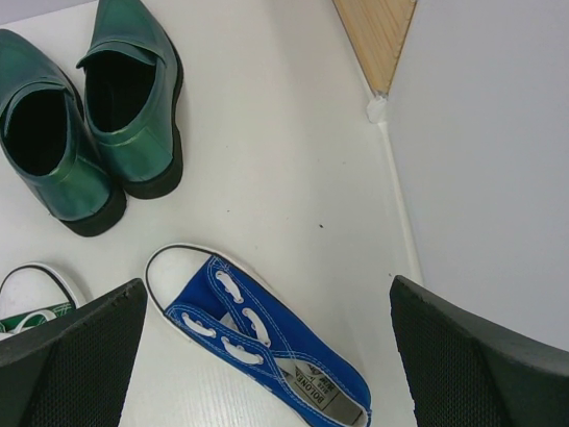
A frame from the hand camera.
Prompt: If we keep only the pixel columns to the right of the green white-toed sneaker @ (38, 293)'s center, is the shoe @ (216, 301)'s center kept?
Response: Yes.

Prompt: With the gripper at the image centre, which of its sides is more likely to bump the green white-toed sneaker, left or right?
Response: Left.

